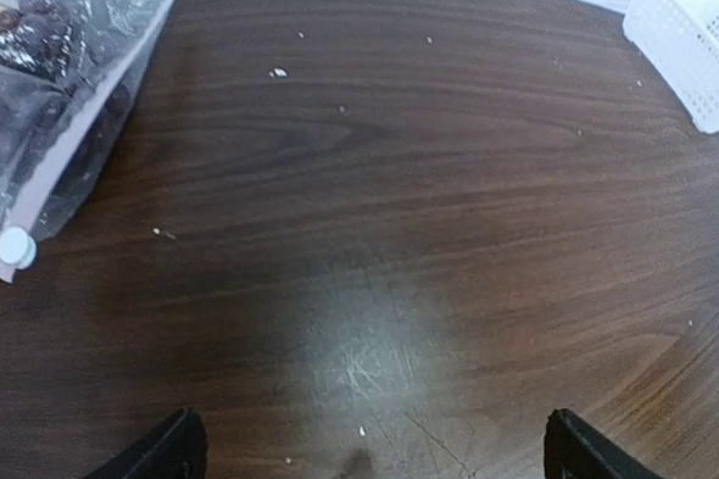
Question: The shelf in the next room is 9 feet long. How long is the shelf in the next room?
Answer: The shelf in the next room is 9 feet long.

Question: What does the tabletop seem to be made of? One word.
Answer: Wood

Question: Is the white slider at (16, 245) less than 10 cm away from the gripper tips or not?
Answer: no

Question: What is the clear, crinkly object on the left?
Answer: A clear plastic bag

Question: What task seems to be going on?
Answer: Unclear; possibly handling a bag

